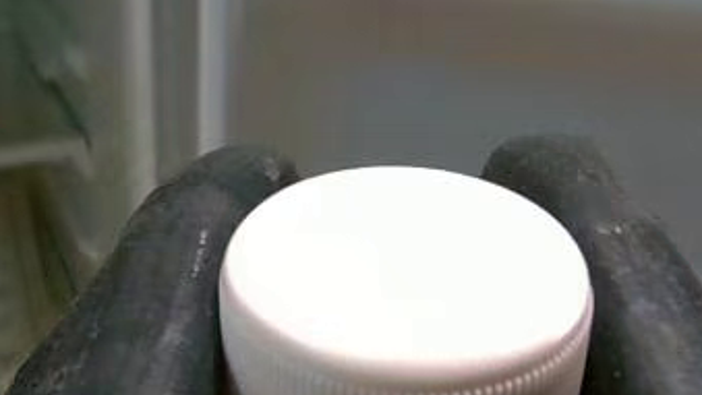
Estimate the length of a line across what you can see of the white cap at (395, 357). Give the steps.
True span ~ 2.7 cm
Opposite edges: (226, 357), (585, 357)
Span in the image = 585 - 226 = 359 px
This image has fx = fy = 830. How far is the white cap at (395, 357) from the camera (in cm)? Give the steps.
Distance from the camera = focal length * true span / span in the image = 830 * 2.7 / 359 = 6.2 cm
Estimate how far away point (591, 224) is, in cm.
7.3
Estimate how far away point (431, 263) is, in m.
0.07
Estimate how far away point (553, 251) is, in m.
0.07
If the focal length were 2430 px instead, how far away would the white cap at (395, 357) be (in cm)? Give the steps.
Distance from the camera = focal length * true span / span in the image = 2430 * 2.7 / 359 = 18.3 cm
